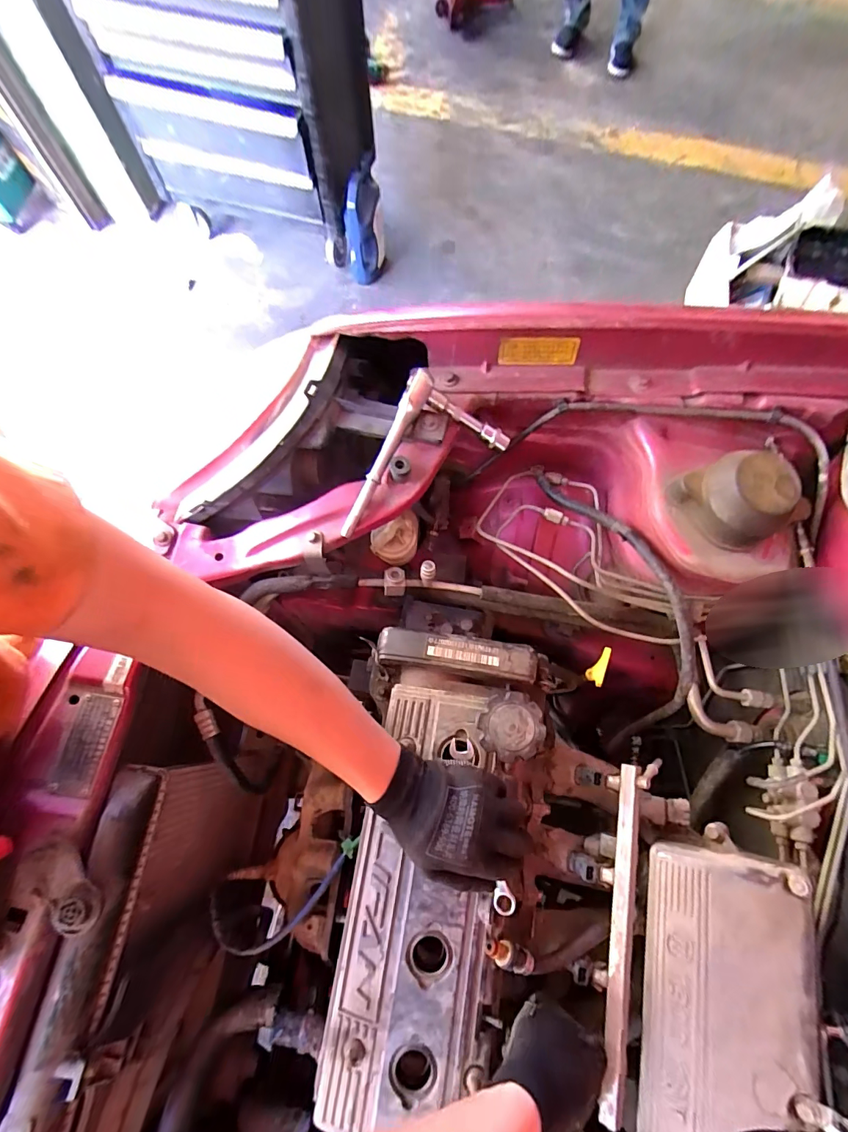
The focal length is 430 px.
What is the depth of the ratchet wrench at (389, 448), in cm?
41.7
